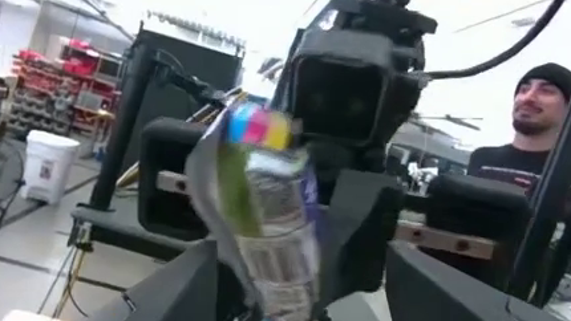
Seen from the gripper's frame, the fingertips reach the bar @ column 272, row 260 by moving 0.7 cm to the left, 0.7 cm down and 1.2 cm forward.
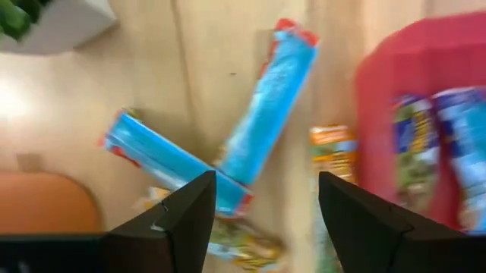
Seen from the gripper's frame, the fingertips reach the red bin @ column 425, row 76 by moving 12.8 cm to the right, 3.7 cm up and 9.7 cm forward.
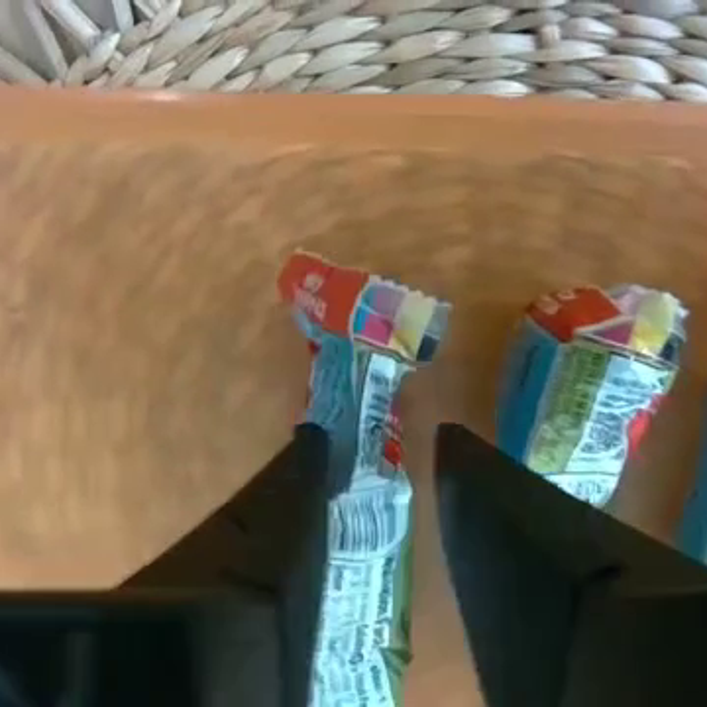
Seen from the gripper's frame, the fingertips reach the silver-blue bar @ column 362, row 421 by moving 0.6 cm to the left, 0.7 cm up and 0.1 cm back.
